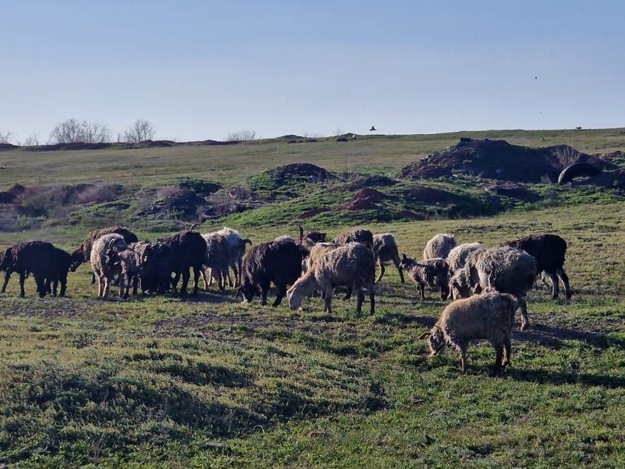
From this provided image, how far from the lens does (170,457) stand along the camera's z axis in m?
11.9

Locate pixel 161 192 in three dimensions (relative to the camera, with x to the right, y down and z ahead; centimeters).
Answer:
(-1124, -315, 6334)

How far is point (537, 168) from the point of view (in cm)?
6642

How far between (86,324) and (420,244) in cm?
1932

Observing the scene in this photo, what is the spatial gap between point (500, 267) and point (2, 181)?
214 feet

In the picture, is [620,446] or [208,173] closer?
[620,446]

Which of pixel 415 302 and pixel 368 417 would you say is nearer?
pixel 368 417

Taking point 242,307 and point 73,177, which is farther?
point 73,177

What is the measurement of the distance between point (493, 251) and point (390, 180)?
127 ft

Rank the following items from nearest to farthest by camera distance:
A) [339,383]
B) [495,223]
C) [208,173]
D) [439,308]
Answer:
[339,383], [439,308], [495,223], [208,173]

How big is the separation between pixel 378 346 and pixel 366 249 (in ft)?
11.7

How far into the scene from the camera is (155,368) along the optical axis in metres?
15.7

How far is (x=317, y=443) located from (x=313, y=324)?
28.6 feet

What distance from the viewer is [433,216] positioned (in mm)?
50536

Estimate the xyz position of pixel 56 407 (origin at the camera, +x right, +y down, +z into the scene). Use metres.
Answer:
(-3.98, 2.69, 13.25)

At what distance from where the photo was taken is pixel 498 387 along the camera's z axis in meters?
15.6

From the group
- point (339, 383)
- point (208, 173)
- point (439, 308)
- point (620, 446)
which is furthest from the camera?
point (208, 173)

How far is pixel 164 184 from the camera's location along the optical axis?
2619 inches

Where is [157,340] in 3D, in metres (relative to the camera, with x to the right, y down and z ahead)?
(-3.38, 2.30, 18.57)

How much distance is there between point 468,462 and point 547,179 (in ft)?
180

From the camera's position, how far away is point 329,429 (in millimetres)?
13470

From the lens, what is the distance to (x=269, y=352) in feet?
60.1

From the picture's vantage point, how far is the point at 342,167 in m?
77.4
